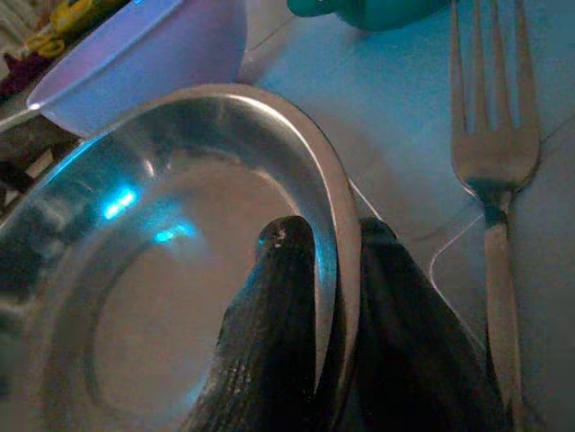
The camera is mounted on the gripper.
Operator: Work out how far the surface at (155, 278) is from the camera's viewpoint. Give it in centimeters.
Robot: 15.3 cm.
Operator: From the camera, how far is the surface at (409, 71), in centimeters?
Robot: 14.4 cm.
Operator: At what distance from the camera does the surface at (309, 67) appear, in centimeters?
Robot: 18.6 cm.
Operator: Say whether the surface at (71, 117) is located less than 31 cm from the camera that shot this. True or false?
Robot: True.
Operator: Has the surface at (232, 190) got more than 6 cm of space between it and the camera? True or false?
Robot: True.
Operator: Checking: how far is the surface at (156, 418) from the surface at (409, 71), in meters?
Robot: 0.154 m.
